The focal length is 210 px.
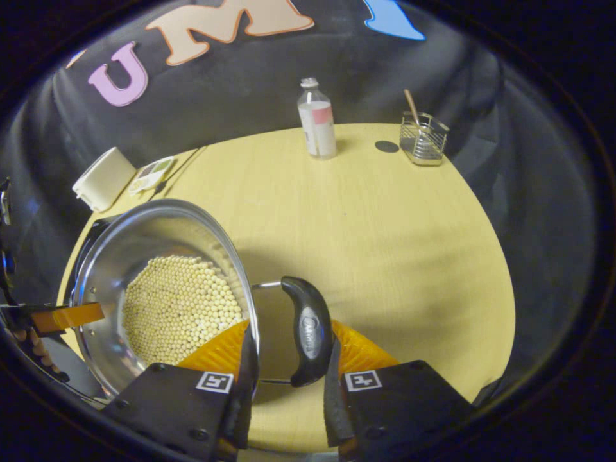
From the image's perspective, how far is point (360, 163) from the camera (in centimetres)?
35.7

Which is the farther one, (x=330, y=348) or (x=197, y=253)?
(x=197, y=253)

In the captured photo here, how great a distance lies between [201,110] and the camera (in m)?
0.401

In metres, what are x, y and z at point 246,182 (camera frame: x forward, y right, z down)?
(0.360, -0.114, -0.103)

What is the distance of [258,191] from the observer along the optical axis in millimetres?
339

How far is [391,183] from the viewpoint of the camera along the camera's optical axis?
317 mm

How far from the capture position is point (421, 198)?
290 millimetres

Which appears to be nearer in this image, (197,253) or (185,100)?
(197,253)

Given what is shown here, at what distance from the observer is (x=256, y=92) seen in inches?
14.78

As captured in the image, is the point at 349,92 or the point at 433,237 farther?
the point at 349,92

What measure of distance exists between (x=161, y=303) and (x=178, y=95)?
1.852ft

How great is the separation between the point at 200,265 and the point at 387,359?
0.187m

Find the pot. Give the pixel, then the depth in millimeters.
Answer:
(157, 231), 176 millimeters

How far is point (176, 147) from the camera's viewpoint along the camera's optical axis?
0.487 metres

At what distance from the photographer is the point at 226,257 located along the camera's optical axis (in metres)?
0.151

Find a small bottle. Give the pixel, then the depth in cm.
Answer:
(317, 122), 30.0 cm

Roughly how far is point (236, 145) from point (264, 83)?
202 mm

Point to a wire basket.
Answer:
(423, 137)

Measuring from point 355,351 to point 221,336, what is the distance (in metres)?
0.074

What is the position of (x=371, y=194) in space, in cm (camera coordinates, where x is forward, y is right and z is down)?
(30.8, 10.1, -6.6)
